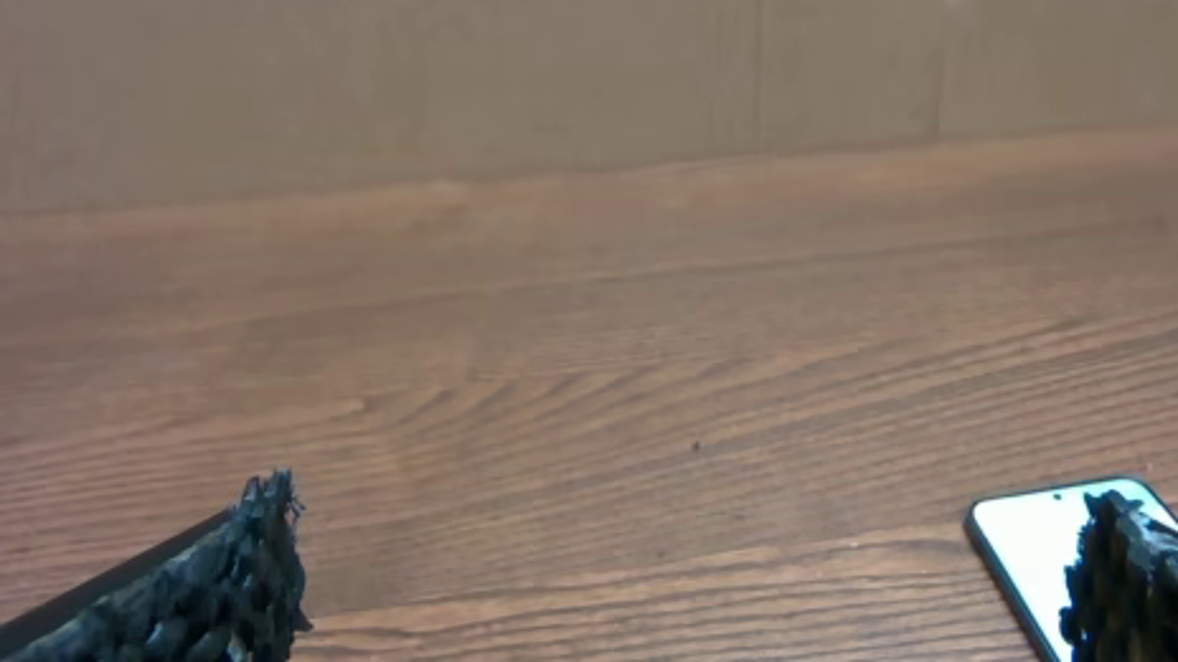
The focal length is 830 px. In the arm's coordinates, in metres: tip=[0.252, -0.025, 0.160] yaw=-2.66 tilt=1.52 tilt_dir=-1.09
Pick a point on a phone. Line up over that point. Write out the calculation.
Phone: pixel (1026, 526)
Spot straight below the gripper: below the image
Offset right in the image: about 0.123 m
Offset up in the image: about 0.153 m
Image right, in the arm's axes = (cos(yaw), sin(yaw)) = (cos(-2.66), sin(-2.66)) = (-0.886, -0.463)
Image up, in the arm's axes = (-sin(yaw), cos(yaw)) = (0.463, -0.886)
Move = offset right * image right + offset up * image up = 0.123 * (-0.886, -0.463) + 0.153 * (0.463, -0.886) = (-0.038, -0.193) m
New position = tip + move = (0.252, -0.025) + (-0.038, -0.193) = (0.214, -0.218) m
Length of the move = sqrt((-0.038)^2 + (-0.193)^2) = 0.197 m
Lined up already (within 0.02 m)? 0.197 >= 0.02, so no
